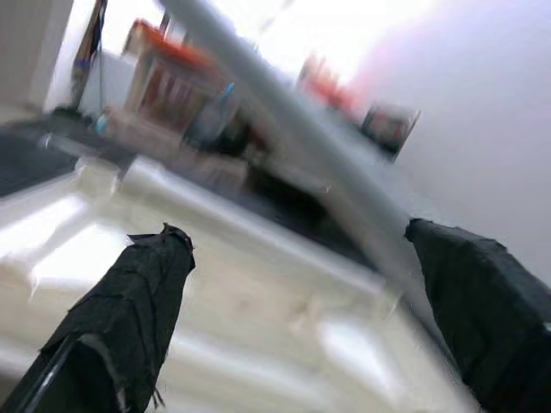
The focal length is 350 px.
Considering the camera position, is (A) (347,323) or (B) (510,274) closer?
(B) (510,274)

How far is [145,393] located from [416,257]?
85mm

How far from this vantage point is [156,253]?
3.15 inches

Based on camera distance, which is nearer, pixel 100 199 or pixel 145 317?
pixel 145 317

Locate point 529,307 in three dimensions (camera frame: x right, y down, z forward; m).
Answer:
(0.045, 0.018, 0.062)

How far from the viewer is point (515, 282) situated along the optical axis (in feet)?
0.218

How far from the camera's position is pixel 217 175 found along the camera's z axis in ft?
2.622

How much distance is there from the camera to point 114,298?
0.209 ft

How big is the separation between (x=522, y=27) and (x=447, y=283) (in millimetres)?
978

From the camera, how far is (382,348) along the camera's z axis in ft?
1.357

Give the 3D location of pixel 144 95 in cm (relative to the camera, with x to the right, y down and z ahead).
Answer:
(-43.7, -37.3, 115.0)

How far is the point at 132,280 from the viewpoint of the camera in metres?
0.068

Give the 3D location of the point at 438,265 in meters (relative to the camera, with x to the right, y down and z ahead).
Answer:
(0.040, 0.014, 0.087)

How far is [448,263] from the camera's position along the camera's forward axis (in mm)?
83

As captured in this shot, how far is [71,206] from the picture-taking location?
0.368 metres

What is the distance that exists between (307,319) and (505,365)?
33.7 centimetres

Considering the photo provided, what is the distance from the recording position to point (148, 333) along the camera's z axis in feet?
0.237

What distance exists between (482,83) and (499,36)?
120mm
